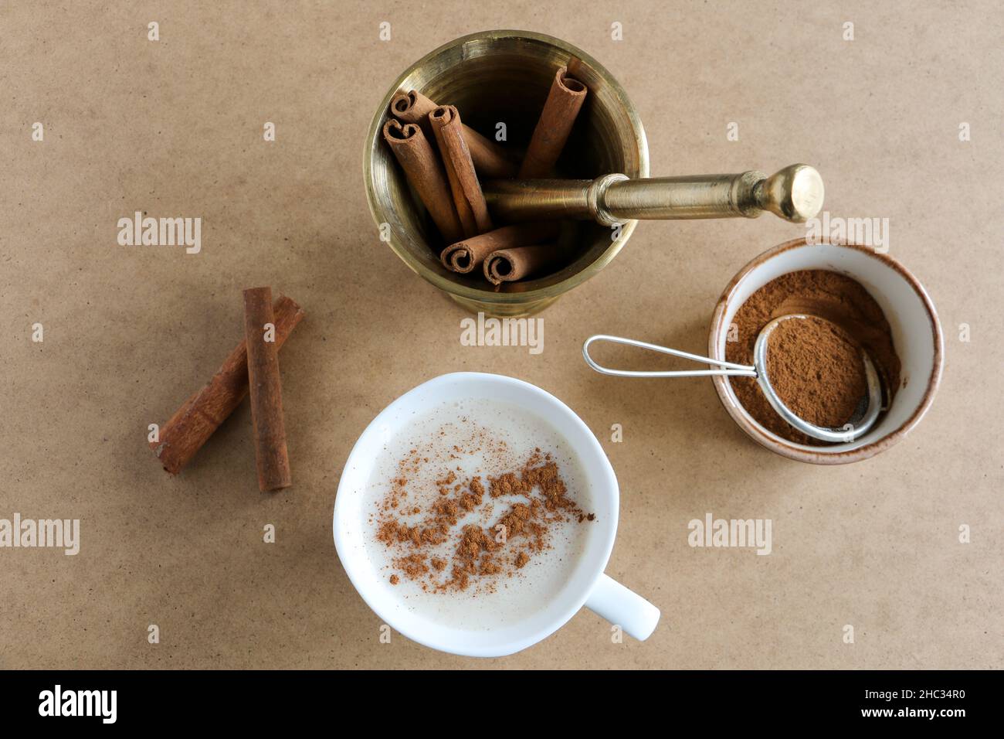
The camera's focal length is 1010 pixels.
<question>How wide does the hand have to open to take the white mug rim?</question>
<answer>10.2 centimetres</answer>
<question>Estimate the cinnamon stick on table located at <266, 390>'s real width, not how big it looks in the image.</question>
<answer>1.2 centimetres</answer>
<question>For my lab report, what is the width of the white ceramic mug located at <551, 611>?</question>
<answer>10.2 centimetres</answer>
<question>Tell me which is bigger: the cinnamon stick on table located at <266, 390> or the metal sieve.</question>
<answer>the metal sieve</answer>
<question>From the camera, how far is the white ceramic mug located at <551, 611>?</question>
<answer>37.0 centimetres</answer>
